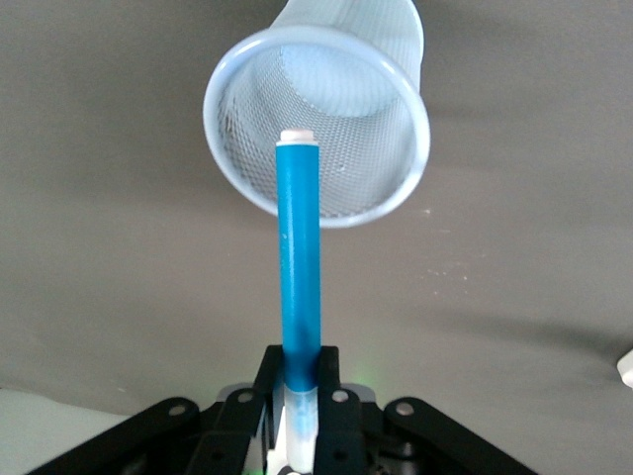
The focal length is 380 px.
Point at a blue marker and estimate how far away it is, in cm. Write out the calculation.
Position in the image: (298, 148)
Edge pixels: (281, 301), (320, 300)
Size in the image = √((320 - 281)² + (301 - 300)²) = 39 px
True size ≈ 1.4 cm
Distance = focal length × true size / size in the image = 380 × 1.4 / 39 = 13.6 cm
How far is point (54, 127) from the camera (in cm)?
30.0
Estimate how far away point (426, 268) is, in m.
0.342
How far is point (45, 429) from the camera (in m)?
0.888
